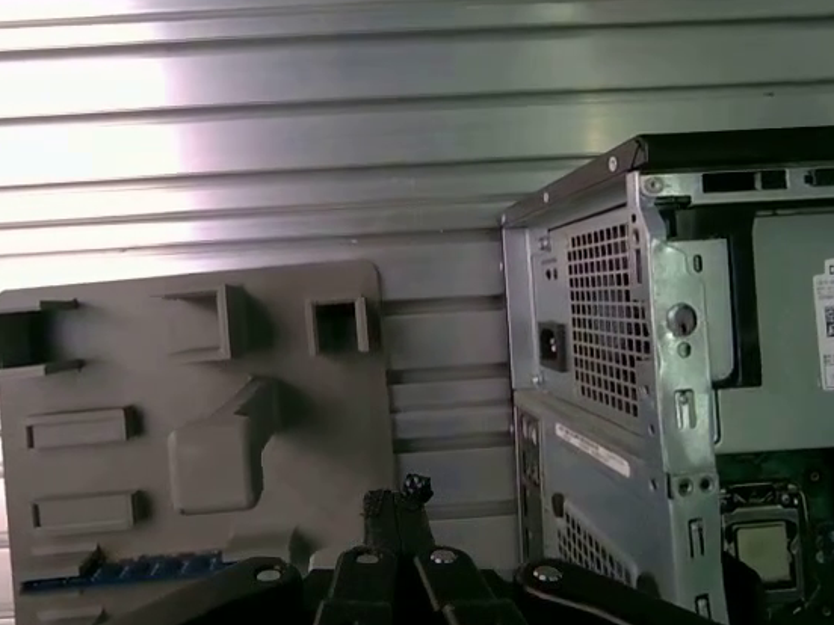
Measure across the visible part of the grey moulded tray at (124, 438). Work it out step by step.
Actual size ≈ 21.6 cm
Edge pixels: (4, 464), (390, 431)
Size in the image = √((390 - 4)² + (464 - 431)²) = 387 px
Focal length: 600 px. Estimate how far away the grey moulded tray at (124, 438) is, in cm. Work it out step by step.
Depth = focal length · actual size / size in the image = 600 · 21.6 / 387 = 33.5 cm
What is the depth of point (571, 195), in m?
0.237
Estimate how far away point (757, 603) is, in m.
0.186
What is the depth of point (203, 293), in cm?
30.0
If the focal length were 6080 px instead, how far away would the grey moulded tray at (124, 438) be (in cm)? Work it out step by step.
Depth = focal length · actual size / size in the image = 6080 · 21.6 / 387 = 339.3 cm
